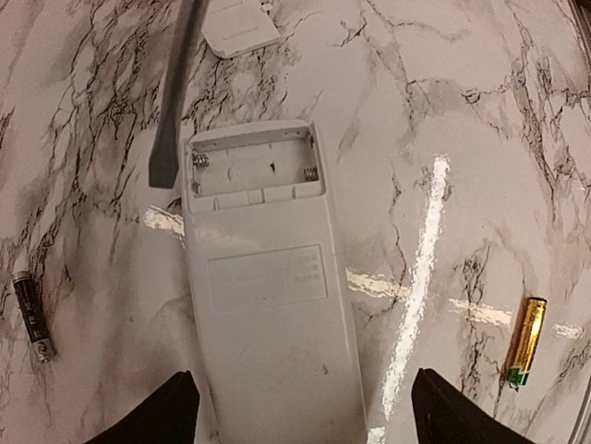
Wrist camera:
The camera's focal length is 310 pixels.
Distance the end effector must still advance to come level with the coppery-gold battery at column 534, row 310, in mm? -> Around 27 millimetres forward.
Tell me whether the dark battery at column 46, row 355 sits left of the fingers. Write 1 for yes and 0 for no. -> 1
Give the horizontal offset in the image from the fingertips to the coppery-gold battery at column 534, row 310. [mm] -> About 109 millimetres right, I think.
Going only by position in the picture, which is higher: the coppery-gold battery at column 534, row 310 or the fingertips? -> In the picture, the coppery-gold battery at column 534, row 310 appears higher than the fingertips.
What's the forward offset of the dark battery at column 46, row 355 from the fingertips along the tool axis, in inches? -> Approx. 0.3 inches.
